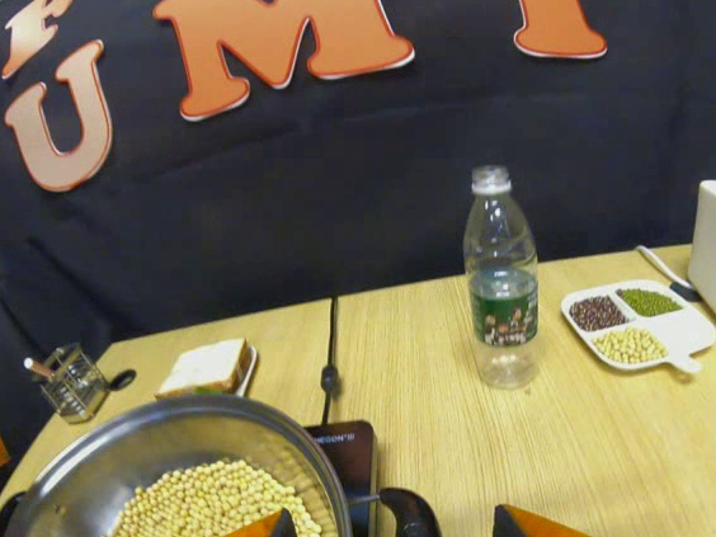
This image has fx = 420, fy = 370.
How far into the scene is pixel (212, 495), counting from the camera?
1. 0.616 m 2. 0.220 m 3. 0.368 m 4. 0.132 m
2. 0.220 m

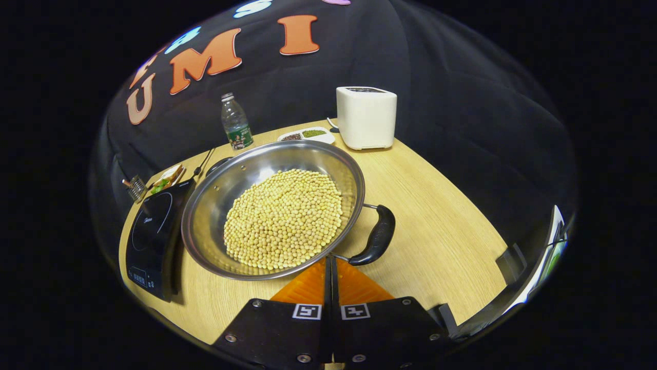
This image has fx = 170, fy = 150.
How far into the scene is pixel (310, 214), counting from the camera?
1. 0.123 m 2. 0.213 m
2. 0.213 m

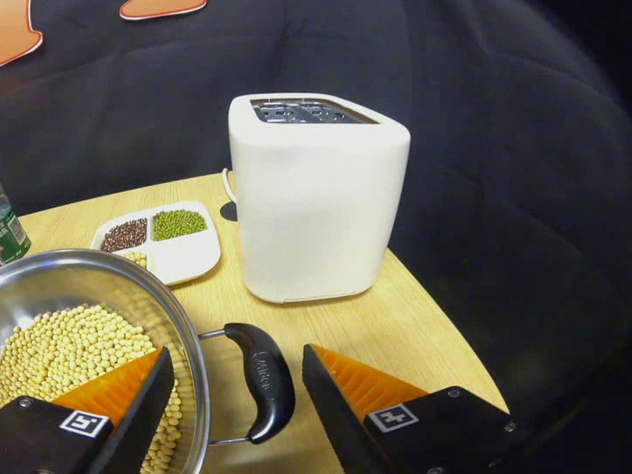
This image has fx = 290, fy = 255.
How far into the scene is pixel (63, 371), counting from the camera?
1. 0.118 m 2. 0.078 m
1. 0.118 m

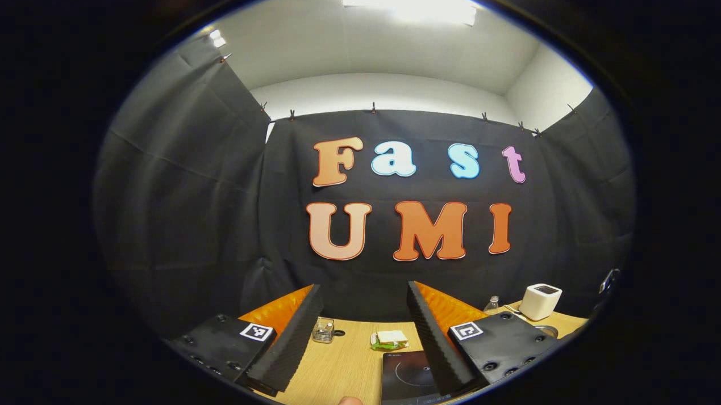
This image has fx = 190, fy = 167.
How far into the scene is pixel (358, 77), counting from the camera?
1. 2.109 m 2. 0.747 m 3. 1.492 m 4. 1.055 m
1. 2.109 m

